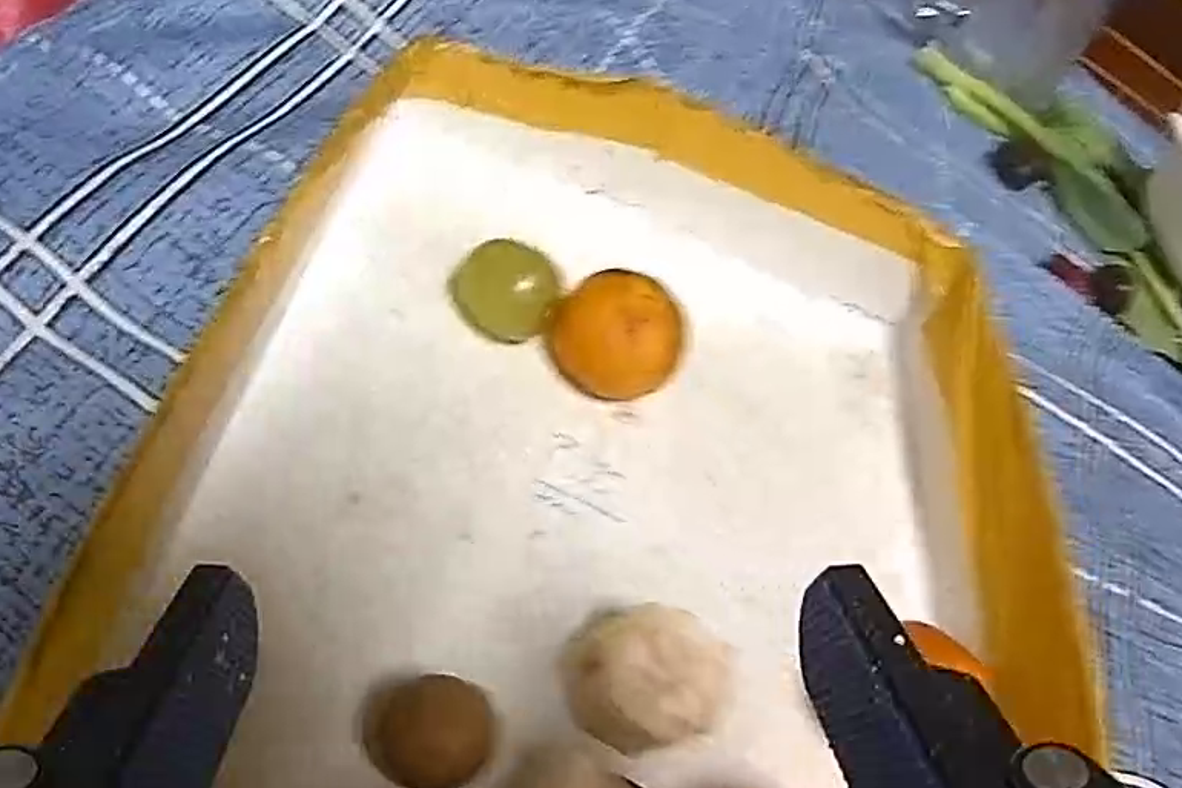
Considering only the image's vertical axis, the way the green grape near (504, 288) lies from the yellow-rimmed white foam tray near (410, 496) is up.
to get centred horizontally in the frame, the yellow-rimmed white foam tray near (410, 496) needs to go right.
